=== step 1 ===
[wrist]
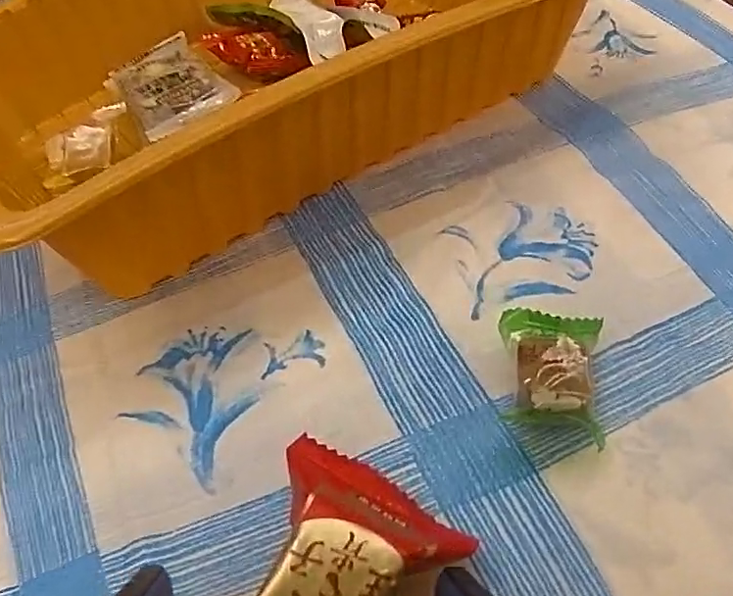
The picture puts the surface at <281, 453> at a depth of 8.0 inches.
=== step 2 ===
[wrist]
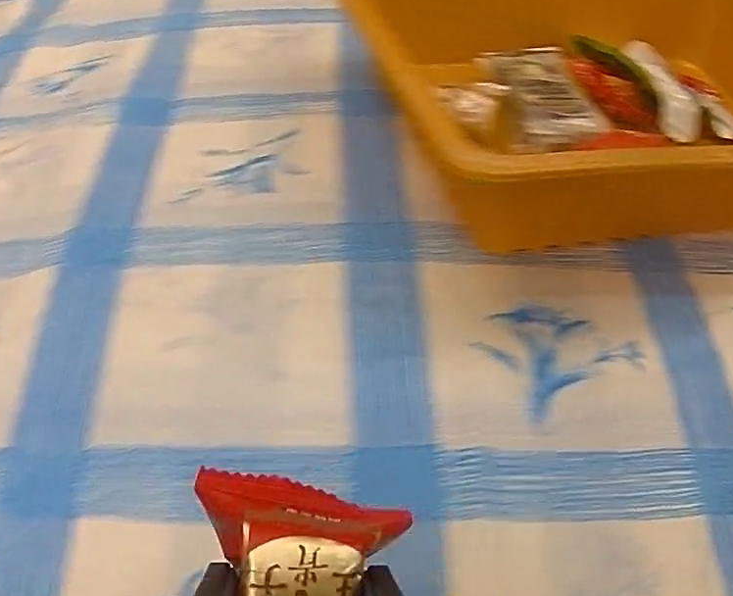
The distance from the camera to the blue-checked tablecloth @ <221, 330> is 10.5 inches.
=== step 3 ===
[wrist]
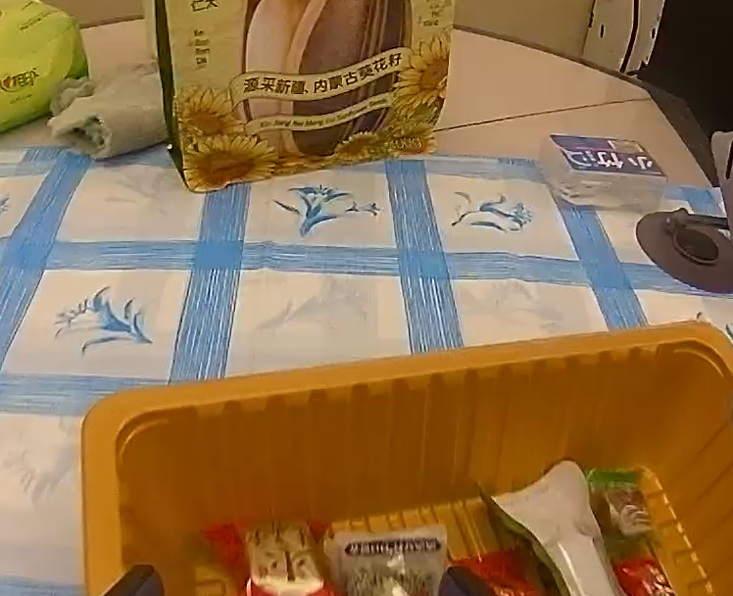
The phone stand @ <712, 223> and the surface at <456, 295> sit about 8.9 inches from each other.
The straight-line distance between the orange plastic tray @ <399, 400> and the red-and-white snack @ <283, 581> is 3.2 inches.
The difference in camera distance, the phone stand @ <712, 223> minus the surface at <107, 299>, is 4.2 inches.
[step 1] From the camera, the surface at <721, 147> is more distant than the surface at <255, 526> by 3.5 inches.
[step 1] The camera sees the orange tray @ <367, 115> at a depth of 10.0 inches.
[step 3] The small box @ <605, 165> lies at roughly 19.2 inches from the camera.
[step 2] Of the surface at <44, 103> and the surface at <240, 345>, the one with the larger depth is the surface at <44, 103>.
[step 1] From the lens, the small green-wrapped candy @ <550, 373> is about 7.7 inches away.
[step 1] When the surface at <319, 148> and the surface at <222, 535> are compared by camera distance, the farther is the surface at <319, 148>.
